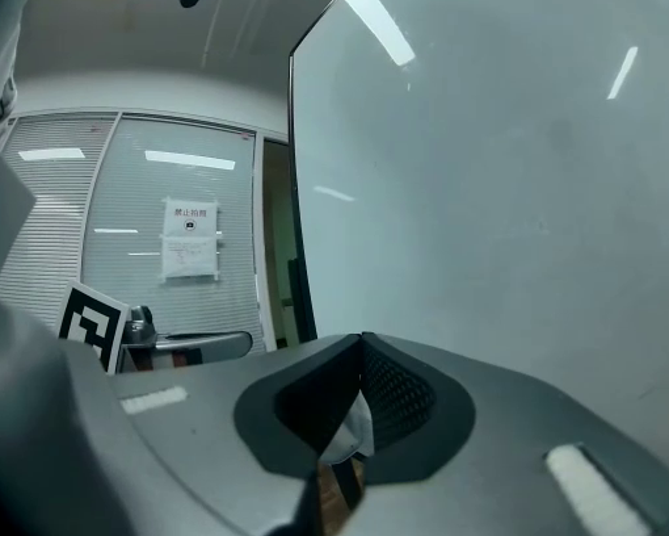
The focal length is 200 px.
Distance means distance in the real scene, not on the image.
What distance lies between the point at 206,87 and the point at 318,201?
6.292ft

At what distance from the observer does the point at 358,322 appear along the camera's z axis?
0.222 m

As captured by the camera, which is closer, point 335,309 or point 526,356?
point 526,356

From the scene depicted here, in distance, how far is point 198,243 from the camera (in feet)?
3.558

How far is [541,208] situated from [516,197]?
0.018 metres

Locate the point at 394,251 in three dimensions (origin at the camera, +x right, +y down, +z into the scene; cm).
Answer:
(5.5, -1.5, 17.7)

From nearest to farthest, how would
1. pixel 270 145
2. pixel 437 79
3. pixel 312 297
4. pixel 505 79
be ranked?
pixel 505 79
pixel 437 79
pixel 312 297
pixel 270 145

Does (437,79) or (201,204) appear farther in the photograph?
(201,204)

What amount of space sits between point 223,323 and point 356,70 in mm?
1286

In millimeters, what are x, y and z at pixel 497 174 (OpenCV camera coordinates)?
(112, -63, 100)

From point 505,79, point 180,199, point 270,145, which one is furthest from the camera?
point 270,145

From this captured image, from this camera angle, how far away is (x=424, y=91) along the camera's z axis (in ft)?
0.422

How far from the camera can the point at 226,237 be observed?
3.877 ft

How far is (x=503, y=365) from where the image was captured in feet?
0.357

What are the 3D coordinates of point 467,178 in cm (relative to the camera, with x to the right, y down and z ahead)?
(9.8, -6.5, 11.7)

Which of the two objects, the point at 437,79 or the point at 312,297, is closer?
the point at 437,79

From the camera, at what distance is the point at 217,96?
1.173 meters

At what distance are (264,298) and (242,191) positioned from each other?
734 mm

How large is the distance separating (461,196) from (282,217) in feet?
4.723

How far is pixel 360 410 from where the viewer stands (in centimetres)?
22.4

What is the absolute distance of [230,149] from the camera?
1.234m

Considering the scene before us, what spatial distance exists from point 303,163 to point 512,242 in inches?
11.83

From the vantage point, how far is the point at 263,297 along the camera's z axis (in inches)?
49.17
